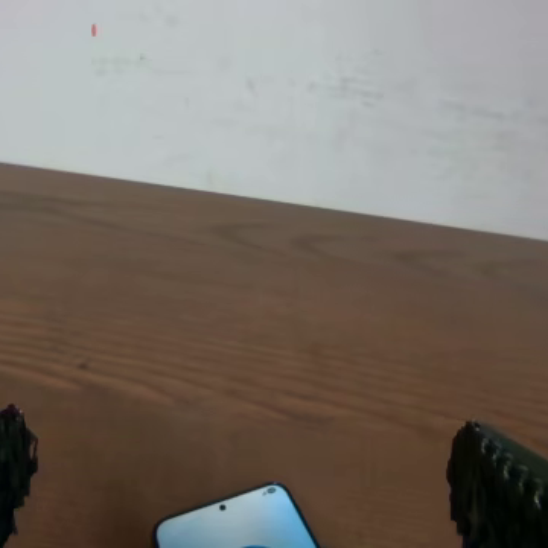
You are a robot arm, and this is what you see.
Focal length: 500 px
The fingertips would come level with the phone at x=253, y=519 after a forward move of 0.10 m.
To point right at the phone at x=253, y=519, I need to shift 0.01 m to the right and 0.15 m down.
